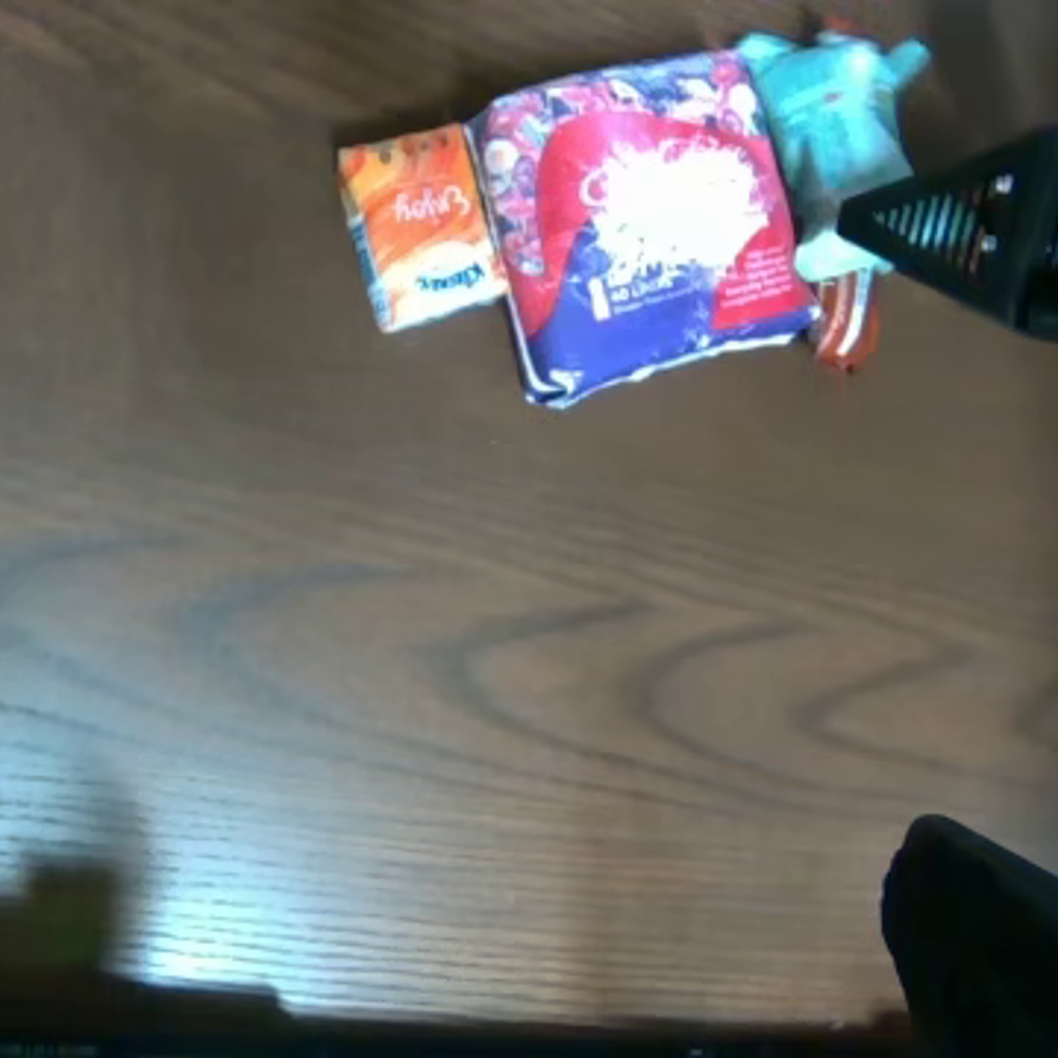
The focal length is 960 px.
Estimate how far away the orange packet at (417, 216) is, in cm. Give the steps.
Actual size ~ 7.5 cm
Opposite edges: (396, 138), (444, 317)
Apparent size = sqrt((444 - 396)**2 + (317 - 138)**2) = 185 px
Distance = focal length * actual size / apparent size = 960 * 7.5 / 185 = 38.9 cm
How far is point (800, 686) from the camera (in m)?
0.48
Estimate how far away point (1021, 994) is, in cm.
7.5
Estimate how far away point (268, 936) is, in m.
0.41
